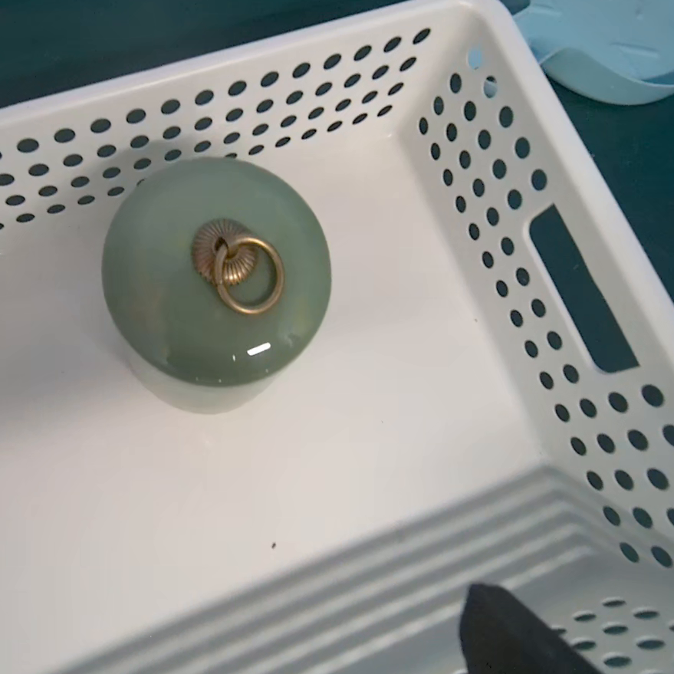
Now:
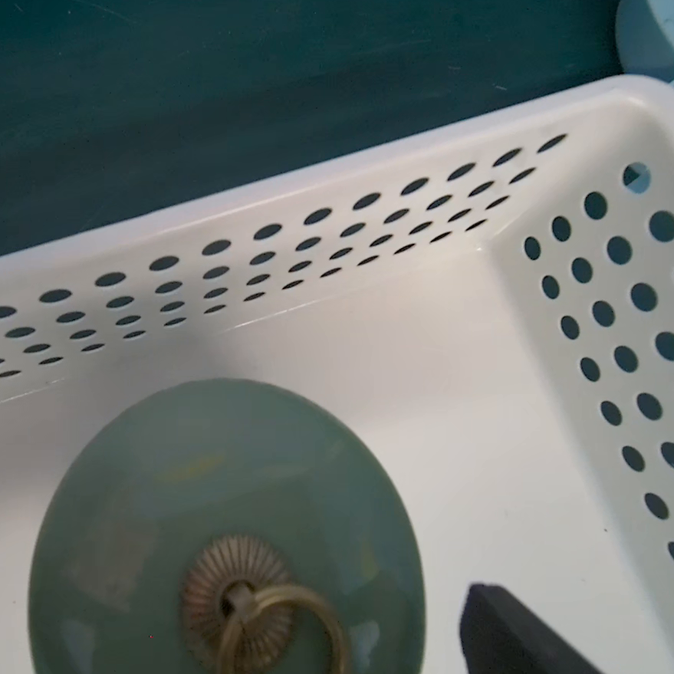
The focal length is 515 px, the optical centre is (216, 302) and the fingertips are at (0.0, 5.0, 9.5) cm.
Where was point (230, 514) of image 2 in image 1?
[217, 211]
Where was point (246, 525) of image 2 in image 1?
[226, 216]
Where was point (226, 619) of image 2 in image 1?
[217, 254]
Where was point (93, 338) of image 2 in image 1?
[118, 179]
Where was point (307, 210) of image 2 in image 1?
[261, 72]
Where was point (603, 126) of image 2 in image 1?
[452, 23]
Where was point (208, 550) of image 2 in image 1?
[204, 227]
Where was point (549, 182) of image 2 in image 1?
[428, 73]
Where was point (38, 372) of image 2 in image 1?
[79, 209]
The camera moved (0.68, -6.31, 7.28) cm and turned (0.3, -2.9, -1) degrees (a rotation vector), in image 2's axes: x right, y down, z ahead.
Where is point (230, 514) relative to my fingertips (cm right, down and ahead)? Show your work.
Match in image 1: (217, 211)
Lens distortion: small, but non-square pixels can throw off triangulation
Depth ~ 9.6 cm
Right of the camera ~ 0.3 cm
Down from the camera ~ 3.6 cm
Offset = (right, down, depth) - fingertips = (0.3, 3.6, 9.6) - (0.0, 5.0, 9.5) = (0.3, -1.4, 0.1) cm
Between the fingers? maybe
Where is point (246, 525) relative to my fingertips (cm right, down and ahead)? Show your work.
Match in image 1: (226, 216)
Lens distortion: small, but non-square pixels can throw off triangulation
Depth ~ 9.5 cm
Right of the camera ~ 0.6 cm
Down from the camera ~ 3.8 cm
Offset = (right, down, depth) - fingertips = (0.6, 3.8, 9.5) - (0.0, 5.0, 9.5) = (0.6, -1.2, 0.0) cm
Between the fingers? maybe
